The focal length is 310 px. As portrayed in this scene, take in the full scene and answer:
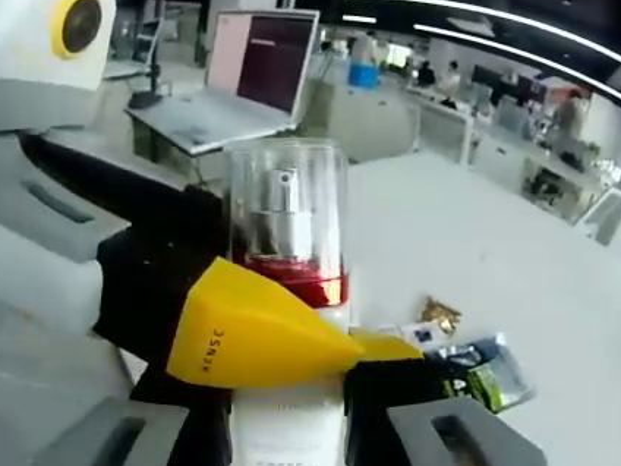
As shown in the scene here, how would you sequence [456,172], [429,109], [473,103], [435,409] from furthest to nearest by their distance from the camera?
[473,103] → [429,109] → [456,172] → [435,409]

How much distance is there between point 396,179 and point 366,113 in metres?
2.14

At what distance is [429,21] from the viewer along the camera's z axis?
154.42 inches

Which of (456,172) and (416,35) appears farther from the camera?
(416,35)

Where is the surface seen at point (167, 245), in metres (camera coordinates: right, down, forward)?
(-0.035, 0.004, 0.070)

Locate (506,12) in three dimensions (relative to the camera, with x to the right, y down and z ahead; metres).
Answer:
(2.939, -3.031, 2.960)

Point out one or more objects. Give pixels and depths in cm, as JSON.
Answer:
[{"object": "open laptop", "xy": [248, 74], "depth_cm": 65.1}, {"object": "dark packet", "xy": [481, 370], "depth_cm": 32.9}]

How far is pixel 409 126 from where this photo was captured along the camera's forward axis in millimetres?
2435

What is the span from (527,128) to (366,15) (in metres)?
3.23

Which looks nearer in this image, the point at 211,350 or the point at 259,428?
the point at 211,350

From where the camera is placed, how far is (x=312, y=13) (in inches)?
19.88

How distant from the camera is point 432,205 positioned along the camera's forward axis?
73.8cm

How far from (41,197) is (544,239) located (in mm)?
965

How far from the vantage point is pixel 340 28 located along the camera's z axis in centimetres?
448.7

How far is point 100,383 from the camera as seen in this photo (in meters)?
0.23

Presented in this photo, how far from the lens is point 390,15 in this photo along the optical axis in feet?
13.57

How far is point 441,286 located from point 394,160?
638 mm

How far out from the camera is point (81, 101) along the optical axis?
0.10m
